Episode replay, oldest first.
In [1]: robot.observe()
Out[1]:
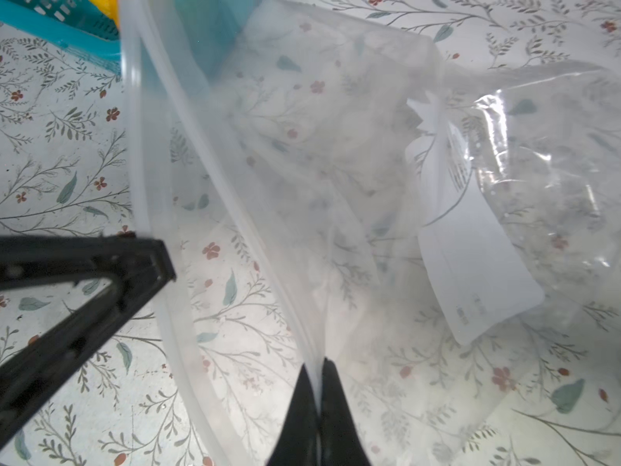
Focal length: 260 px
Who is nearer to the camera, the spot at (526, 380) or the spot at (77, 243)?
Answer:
The spot at (77, 243).
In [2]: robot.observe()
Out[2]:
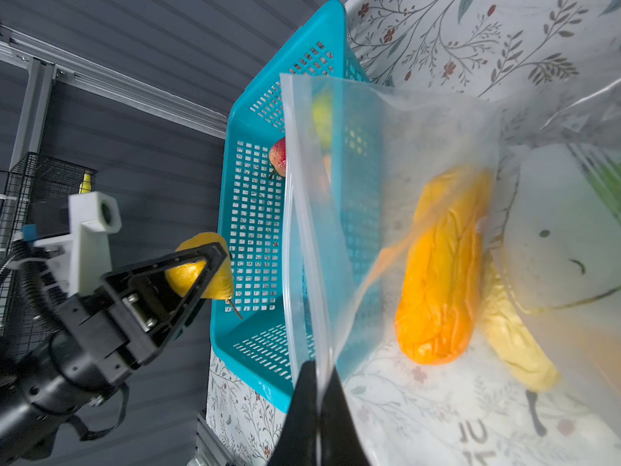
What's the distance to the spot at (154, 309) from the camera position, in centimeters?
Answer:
20.2 cm.
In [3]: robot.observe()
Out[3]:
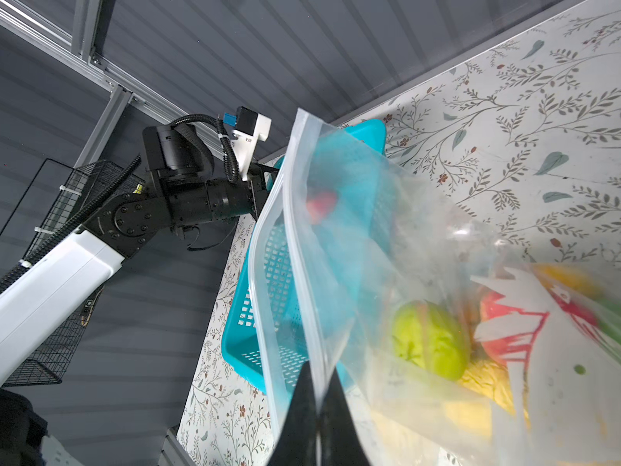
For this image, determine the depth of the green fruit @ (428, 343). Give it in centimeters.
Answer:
22.1 cm.
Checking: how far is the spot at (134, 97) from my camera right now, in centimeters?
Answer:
67.9 cm.
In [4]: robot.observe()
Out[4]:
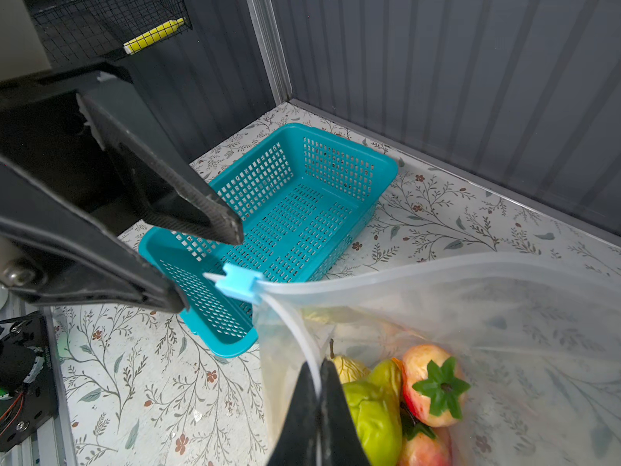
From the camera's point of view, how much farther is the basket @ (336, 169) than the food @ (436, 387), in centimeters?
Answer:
28.6 cm.
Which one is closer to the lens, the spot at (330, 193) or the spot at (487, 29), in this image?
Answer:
The spot at (487, 29).
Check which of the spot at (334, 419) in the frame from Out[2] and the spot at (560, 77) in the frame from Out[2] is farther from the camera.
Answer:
The spot at (560, 77) in the frame from Out[2].
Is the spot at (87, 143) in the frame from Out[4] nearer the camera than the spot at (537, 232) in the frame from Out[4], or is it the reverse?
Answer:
The spot at (87, 143) in the frame from Out[4].
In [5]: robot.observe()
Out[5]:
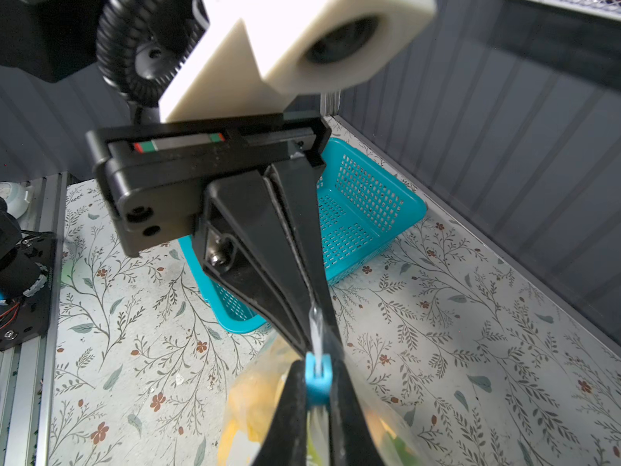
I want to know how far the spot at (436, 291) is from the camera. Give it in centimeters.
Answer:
44.2 cm.
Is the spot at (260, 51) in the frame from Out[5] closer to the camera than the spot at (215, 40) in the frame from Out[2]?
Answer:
Yes.
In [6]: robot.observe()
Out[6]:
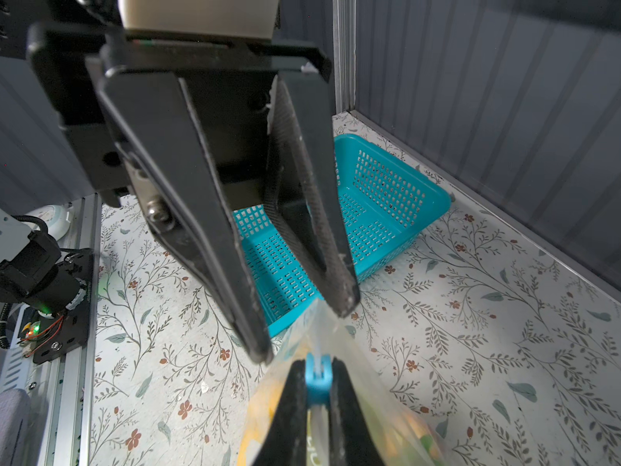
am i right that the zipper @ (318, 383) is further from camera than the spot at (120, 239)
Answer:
No.
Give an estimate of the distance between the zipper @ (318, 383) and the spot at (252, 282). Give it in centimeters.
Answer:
3.8 cm.
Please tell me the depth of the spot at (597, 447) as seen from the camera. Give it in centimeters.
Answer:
27.7 cm.
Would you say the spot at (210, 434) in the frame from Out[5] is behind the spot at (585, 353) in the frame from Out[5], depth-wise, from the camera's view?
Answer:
No.
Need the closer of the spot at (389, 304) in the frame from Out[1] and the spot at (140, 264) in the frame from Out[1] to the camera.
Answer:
The spot at (140, 264) in the frame from Out[1].
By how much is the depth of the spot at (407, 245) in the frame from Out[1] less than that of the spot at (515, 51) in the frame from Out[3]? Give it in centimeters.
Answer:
10.4 cm.
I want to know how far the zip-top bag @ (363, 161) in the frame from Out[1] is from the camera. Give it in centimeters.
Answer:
26.6 cm.
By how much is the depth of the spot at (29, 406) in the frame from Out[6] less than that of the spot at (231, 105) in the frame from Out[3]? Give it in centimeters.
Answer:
31.7 cm.
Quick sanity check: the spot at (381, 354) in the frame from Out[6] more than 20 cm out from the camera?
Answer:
Yes.
